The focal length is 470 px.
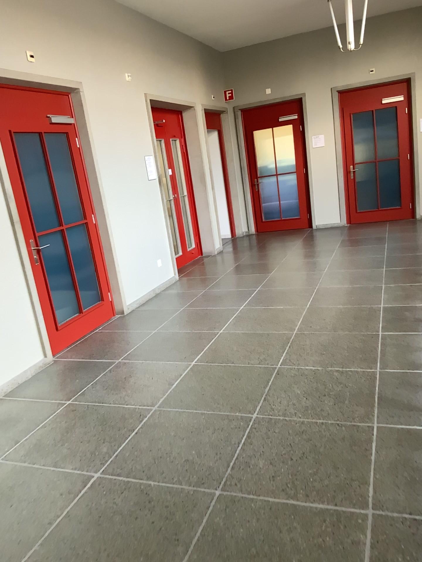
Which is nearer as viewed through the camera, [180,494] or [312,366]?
[180,494]

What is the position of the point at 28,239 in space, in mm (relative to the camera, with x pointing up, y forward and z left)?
(335, 3924, 1533)

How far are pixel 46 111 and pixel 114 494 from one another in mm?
3437

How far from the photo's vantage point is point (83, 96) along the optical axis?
15.5 feet

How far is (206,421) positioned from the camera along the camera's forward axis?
2.86 meters

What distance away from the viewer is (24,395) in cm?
355

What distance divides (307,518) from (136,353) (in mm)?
2348

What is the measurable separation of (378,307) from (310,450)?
229 cm

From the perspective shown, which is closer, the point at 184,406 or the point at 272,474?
the point at 272,474

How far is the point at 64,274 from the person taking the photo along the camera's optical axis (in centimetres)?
457

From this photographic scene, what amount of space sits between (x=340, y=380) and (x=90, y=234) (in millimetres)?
3037

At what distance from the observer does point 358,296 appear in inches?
187

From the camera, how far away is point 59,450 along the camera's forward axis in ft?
9.06

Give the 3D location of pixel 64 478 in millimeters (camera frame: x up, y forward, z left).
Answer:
(-1059, 2490, 786)

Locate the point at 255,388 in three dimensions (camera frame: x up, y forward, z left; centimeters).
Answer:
(-74, 319, -29)

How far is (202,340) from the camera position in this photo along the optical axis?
4.18 meters

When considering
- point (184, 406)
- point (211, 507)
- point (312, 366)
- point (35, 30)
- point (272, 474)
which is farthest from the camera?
point (35, 30)

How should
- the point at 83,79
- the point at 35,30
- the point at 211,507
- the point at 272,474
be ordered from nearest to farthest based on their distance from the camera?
the point at 211,507 < the point at 272,474 < the point at 35,30 < the point at 83,79

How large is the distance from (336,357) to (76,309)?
265 cm

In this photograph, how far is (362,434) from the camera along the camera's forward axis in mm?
2527

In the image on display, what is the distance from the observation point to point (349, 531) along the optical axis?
1.91m

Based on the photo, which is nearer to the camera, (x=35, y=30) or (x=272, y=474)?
(x=272, y=474)

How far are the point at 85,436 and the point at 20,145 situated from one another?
252 cm
